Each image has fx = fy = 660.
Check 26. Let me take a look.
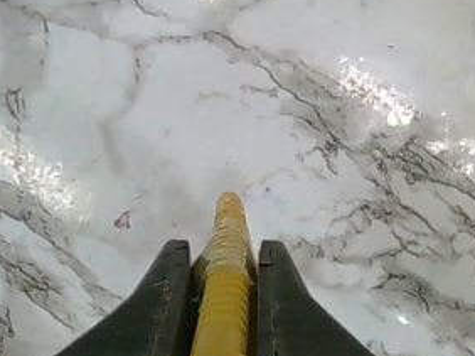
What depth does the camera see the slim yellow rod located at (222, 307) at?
0.107 m

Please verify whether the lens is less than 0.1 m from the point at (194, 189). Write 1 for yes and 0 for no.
0

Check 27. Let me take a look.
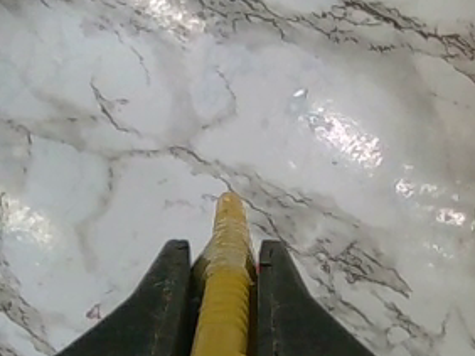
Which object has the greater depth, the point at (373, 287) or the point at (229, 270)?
the point at (373, 287)

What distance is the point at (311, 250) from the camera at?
0.324 m

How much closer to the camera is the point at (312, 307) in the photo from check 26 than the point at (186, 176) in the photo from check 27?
0.218 m

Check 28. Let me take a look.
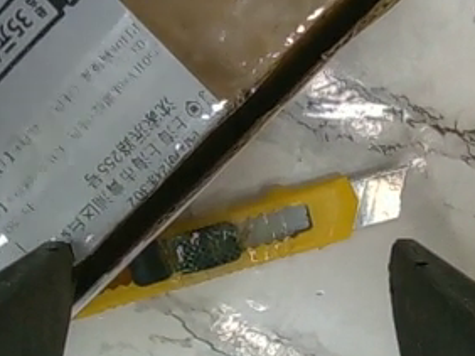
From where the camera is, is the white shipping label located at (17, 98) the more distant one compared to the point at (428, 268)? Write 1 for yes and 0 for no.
1

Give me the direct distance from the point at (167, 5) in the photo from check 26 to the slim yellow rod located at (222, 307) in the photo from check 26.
0.200 m

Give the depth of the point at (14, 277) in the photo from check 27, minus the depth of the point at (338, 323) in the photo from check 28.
0.072 m

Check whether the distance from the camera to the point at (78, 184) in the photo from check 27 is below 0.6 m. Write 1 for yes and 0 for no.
1

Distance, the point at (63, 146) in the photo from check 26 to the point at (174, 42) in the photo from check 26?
0.066 m

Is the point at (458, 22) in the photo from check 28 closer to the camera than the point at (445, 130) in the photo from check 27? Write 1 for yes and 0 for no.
1

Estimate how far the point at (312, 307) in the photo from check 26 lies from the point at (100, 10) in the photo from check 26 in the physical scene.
0.213 m

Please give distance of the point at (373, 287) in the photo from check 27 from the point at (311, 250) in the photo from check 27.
0.036 m

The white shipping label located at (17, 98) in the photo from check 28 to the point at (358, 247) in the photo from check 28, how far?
0.142 m

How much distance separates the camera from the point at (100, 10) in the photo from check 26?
0.283 m

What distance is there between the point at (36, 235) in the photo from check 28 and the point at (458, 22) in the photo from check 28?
0.165 m

